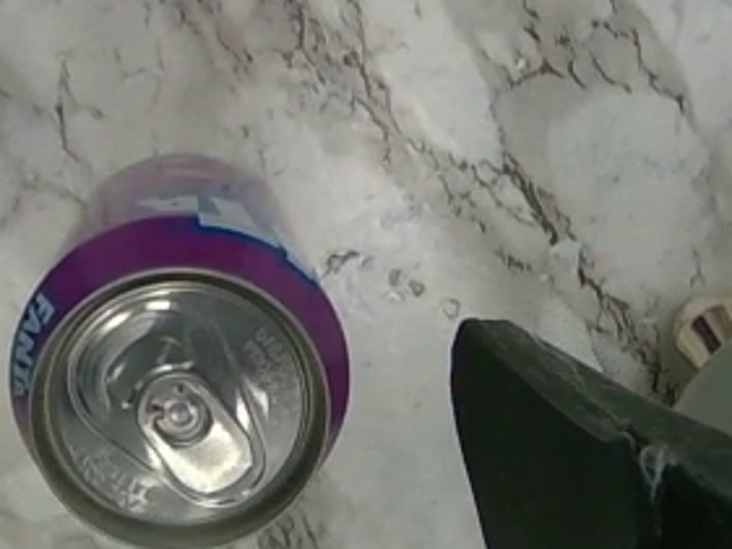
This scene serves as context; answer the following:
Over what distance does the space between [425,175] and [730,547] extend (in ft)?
0.721

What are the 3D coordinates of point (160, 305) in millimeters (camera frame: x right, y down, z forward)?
(-36, 5, 177)

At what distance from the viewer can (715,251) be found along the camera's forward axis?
0.318m

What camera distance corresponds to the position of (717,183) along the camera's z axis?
313 millimetres

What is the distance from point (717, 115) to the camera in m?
0.307

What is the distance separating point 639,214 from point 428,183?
0.062 meters

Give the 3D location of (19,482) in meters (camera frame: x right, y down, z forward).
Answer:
(-0.104, 0.063, 0.300)

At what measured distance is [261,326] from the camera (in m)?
0.181

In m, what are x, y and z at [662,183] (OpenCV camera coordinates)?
(0.083, -0.027, 0.310)

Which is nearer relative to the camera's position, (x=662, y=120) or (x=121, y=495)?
(x=121, y=495)

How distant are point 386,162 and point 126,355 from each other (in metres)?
0.133

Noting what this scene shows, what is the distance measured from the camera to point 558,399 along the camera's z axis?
115mm

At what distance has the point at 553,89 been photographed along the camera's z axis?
297 mm

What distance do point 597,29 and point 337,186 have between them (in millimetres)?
84

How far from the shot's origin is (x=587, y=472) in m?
0.107

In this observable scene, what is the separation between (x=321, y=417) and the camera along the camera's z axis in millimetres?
189

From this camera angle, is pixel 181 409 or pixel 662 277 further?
pixel 662 277

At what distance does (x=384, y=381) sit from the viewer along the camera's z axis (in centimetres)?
31.1

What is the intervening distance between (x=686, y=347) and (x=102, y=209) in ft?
0.567

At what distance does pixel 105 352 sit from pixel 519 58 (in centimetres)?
16.3
